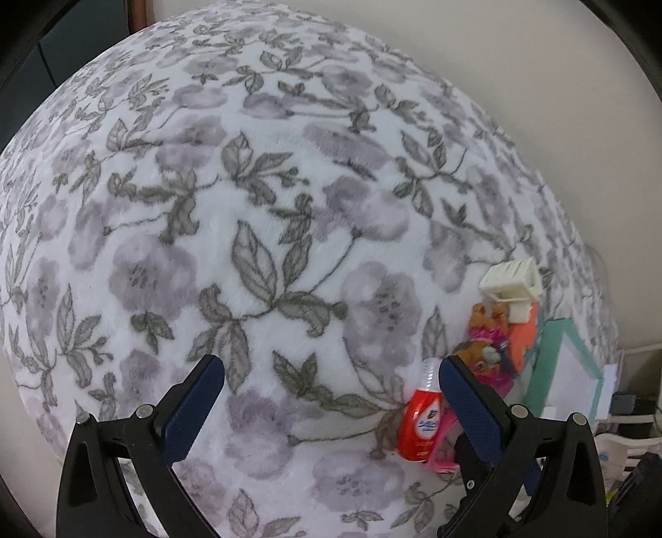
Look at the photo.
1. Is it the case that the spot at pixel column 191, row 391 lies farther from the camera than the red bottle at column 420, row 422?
No.
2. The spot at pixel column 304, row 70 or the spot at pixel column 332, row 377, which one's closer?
The spot at pixel column 332, row 377.
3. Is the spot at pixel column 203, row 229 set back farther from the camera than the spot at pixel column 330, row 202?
No.
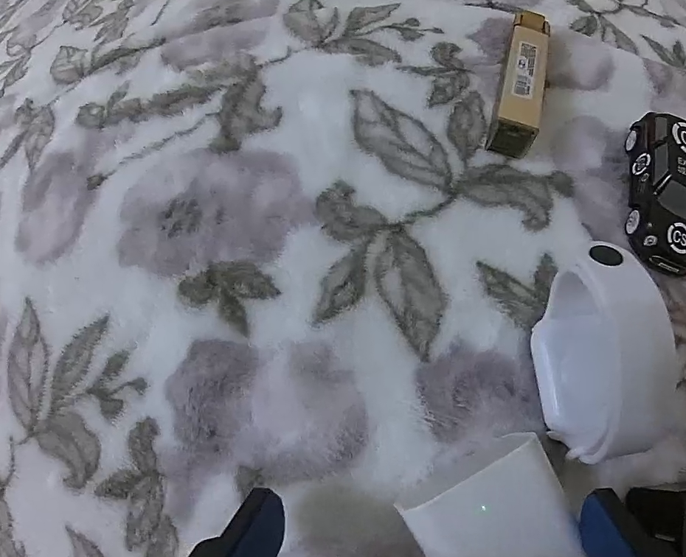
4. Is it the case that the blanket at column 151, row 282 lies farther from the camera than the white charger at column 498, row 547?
Yes.
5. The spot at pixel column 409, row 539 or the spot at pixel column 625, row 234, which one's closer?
The spot at pixel column 409, row 539.
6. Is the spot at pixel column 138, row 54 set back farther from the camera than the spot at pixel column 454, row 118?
Yes.
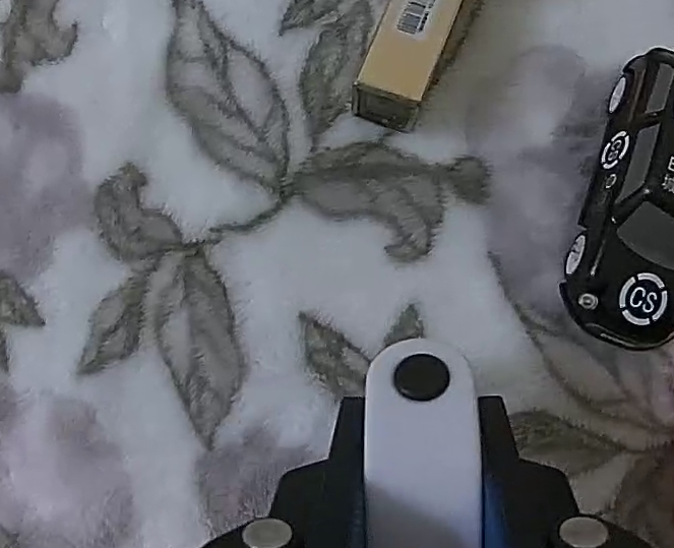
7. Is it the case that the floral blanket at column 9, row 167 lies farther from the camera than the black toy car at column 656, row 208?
Yes.
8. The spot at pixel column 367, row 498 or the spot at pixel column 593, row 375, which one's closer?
The spot at pixel column 367, row 498.
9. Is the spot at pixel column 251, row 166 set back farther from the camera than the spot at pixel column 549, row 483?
Yes.
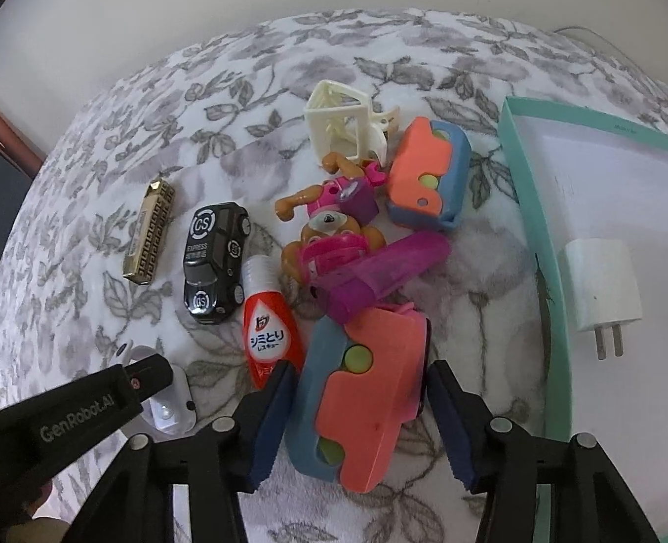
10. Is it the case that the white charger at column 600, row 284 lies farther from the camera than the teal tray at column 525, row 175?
No.
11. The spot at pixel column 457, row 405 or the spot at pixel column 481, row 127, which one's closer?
The spot at pixel column 457, row 405.
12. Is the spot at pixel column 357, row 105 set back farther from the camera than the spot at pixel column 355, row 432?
Yes.
